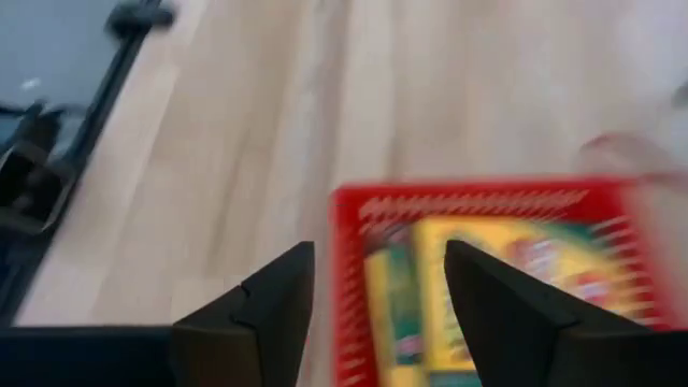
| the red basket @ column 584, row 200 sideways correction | Right 11.7 centimetres |
